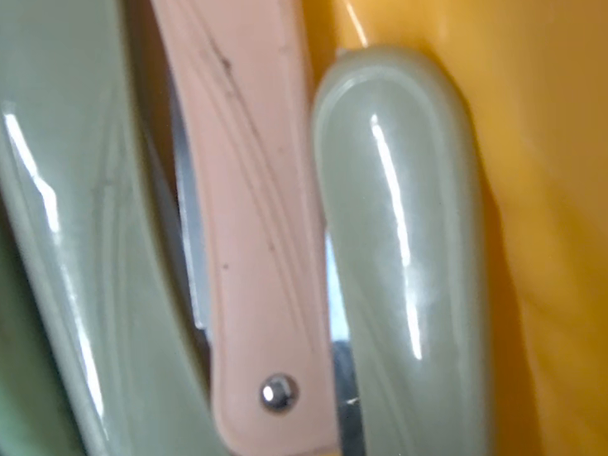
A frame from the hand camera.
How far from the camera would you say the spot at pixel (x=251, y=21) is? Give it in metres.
0.081
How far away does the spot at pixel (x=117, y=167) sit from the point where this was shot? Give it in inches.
3.3
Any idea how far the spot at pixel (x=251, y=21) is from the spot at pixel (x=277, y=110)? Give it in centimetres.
1.2
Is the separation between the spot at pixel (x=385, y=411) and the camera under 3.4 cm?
Nope.
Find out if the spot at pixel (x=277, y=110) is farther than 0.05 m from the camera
Yep.
